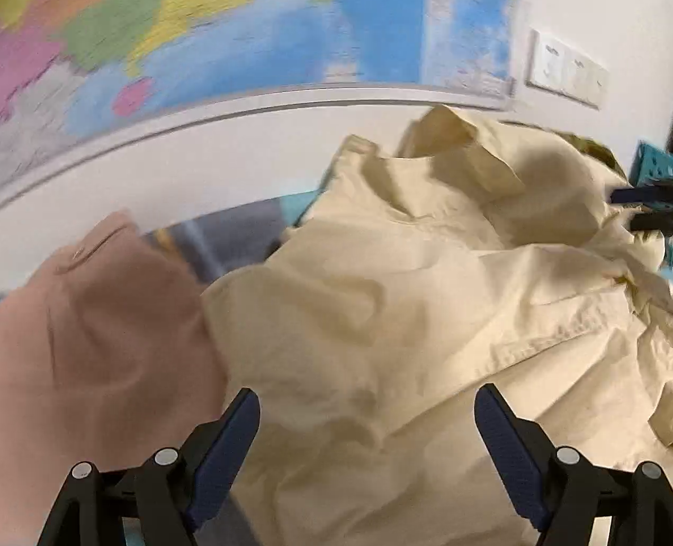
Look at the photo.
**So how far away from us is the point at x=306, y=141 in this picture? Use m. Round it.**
0.31 m

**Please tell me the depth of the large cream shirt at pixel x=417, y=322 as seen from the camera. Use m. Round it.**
0.17 m

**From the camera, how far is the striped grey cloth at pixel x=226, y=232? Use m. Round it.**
0.31 m

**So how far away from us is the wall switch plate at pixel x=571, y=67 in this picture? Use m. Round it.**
0.34 m

